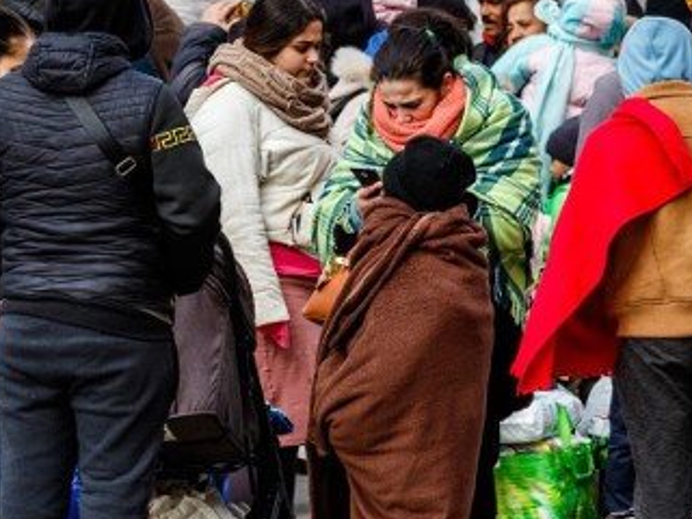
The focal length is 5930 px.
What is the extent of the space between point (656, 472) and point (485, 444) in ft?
3.81

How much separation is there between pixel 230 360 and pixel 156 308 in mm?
949

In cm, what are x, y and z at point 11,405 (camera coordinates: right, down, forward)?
(-90, 39, 1606)

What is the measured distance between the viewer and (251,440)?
56.0 ft

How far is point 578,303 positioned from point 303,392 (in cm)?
449

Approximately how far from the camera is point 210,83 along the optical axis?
19.8 meters

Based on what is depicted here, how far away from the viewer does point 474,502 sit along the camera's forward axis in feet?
55.3

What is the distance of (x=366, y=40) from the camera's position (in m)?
23.4

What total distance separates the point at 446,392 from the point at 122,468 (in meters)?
0.93

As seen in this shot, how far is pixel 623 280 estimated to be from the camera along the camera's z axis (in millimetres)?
15878

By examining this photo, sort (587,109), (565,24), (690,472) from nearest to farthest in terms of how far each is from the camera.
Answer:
(690,472)
(587,109)
(565,24)

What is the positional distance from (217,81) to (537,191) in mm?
2877

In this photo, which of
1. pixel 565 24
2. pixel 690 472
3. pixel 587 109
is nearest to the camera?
pixel 690 472

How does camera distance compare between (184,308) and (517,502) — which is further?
(517,502)

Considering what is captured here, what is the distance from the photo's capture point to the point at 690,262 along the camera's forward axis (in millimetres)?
15773

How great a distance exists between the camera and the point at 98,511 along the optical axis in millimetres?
15927

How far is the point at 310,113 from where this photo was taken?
19.7 metres

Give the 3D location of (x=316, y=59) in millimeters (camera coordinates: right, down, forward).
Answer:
(-96, -660, 19551)

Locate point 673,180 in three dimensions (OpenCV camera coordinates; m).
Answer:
(0.87, -0.21, 15.77)

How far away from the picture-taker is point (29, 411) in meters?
16.0

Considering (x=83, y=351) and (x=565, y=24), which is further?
(x=565, y=24)

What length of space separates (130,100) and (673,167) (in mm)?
1468

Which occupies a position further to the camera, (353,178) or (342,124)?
(342,124)
